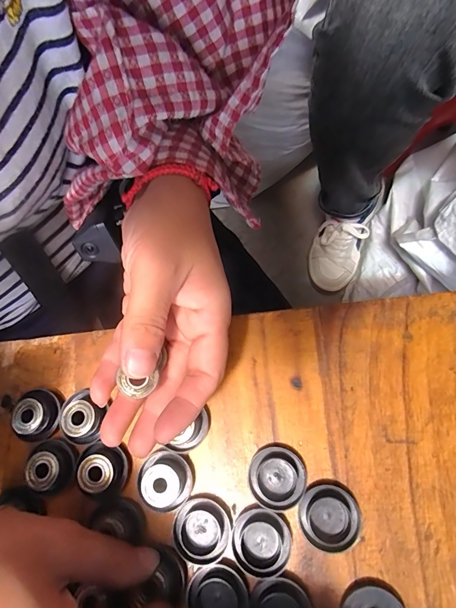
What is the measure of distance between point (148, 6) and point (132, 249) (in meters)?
0.142

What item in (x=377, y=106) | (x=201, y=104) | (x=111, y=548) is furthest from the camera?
(x=377, y=106)

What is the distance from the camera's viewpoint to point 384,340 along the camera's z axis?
0.693 feet

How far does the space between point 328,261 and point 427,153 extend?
25.9 cm

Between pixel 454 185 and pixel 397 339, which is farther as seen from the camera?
pixel 454 185

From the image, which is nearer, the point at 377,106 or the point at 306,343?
the point at 306,343

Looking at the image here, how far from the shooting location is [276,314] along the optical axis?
0.742 feet

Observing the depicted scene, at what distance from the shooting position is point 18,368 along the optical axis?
23.6 cm

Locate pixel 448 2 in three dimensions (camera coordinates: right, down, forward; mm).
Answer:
(148, -202, 229)

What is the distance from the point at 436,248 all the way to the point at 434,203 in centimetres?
9.6

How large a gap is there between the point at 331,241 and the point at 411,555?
1.855 feet

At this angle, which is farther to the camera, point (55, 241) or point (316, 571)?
point (55, 241)

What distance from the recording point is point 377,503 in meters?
0.191

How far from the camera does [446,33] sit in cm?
24.1

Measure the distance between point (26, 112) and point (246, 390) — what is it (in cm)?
20.7

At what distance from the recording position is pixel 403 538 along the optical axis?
185mm

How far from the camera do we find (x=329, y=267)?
27.98 inches

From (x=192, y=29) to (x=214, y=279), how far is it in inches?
5.74

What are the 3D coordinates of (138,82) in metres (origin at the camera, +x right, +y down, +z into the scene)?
(-0.046, -0.114, 0.176)

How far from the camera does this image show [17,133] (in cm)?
19.4

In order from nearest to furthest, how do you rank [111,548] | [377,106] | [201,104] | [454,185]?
1. [111,548]
2. [201,104]
3. [377,106]
4. [454,185]

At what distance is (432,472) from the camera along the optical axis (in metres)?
0.191

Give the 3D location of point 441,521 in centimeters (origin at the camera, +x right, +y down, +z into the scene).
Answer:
(11.6, 11.8, 18.5)
